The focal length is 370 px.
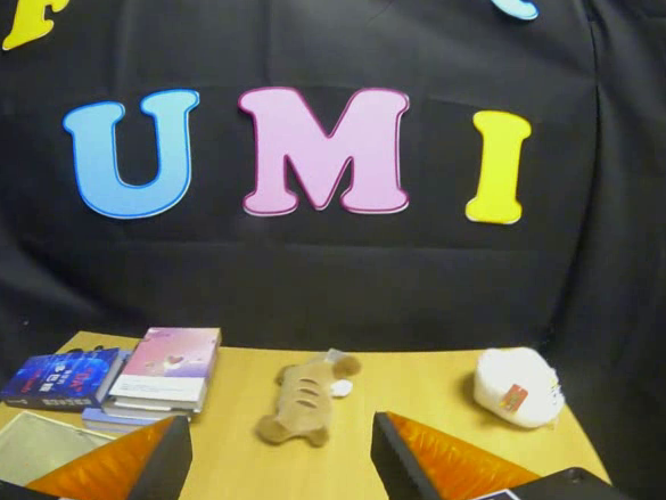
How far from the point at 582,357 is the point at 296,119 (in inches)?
41.65

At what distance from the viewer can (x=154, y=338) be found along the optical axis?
679 millimetres

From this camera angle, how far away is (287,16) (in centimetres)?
67.0

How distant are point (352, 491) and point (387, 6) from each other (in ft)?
3.537

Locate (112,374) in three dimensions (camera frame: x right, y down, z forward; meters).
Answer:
(-0.412, 0.267, 0.578)

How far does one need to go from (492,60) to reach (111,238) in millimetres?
1056

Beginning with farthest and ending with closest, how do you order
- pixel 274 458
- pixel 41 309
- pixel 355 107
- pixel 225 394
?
pixel 41 309
pixel 355 107
pixel 225 394
pixel 274 458

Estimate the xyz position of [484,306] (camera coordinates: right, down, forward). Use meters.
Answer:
(0.407, 0.165, 0.928)

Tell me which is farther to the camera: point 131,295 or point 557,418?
point 131,295

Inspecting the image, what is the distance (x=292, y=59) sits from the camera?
27.72 inches

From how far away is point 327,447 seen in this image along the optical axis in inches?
20.93

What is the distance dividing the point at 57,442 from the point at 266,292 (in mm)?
592

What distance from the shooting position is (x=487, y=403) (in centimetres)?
57.3

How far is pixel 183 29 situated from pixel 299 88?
1.051 feet

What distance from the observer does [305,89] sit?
2.386 feet

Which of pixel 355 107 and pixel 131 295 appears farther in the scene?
pixel 131 295

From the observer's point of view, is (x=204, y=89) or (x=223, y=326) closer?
(x=204, y=89)

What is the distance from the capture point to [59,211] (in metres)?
0.754

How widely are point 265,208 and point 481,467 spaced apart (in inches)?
29.59

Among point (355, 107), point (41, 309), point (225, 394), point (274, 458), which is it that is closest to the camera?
point (274, 458)

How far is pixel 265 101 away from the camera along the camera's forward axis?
72.6 cm

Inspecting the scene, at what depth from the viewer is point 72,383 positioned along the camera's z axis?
537 millimetres

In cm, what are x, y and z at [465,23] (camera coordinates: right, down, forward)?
(34.4, -63.2, 70.6)
